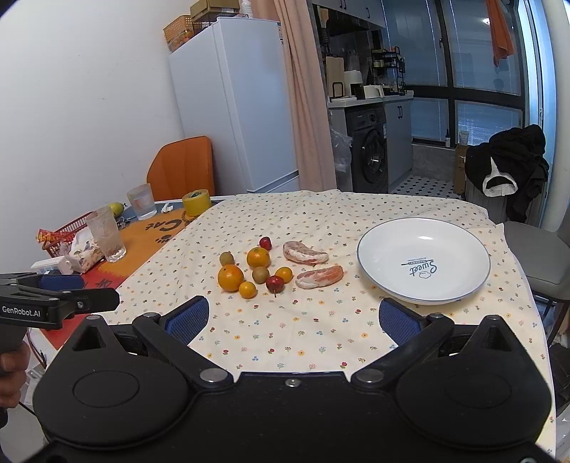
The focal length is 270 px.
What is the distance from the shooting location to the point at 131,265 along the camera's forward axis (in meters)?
0.522

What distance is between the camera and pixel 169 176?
4.315 feet

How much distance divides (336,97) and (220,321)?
1.750 metres

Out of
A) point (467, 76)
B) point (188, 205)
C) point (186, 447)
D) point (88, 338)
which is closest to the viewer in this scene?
point (186, 447)

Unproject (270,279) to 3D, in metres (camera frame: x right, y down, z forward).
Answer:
(-0.034, 0.064, 0.385)

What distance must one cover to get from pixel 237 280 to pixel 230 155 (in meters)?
0.946

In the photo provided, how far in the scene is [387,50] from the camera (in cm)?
216.9

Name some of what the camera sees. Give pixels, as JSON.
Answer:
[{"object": "empty white plate", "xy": [371, 263]}]

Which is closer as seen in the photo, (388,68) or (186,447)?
(186,447)

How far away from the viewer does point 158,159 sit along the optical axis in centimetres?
131.3

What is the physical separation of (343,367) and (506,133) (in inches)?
50.72

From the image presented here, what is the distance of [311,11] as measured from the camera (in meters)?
1.212

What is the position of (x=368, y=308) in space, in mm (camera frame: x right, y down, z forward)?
(99, 95, 332)

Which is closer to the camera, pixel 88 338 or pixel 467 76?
pixel 88 338

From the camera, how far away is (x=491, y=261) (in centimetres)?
34.7

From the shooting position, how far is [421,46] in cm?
201.3

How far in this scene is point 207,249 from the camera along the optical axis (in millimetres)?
527

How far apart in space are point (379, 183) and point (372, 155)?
29.0cm
